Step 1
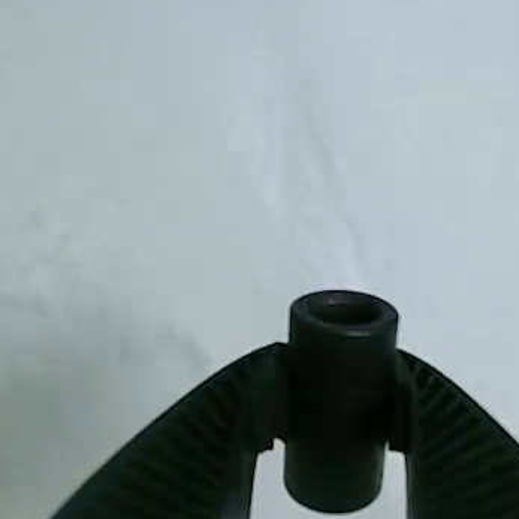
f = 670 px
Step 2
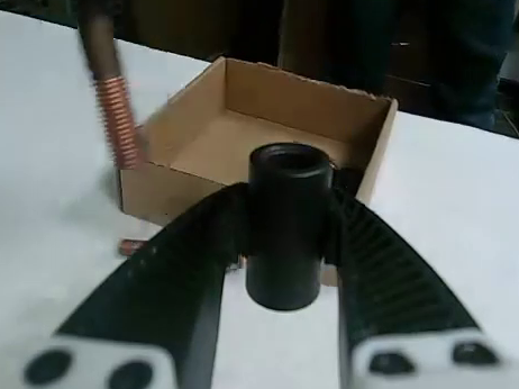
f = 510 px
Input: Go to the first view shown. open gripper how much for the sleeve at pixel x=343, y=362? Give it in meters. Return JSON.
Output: {"estimate_m": 0.021}
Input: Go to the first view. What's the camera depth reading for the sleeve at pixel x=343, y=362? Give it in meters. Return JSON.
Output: {"estimate_m": 0.126}
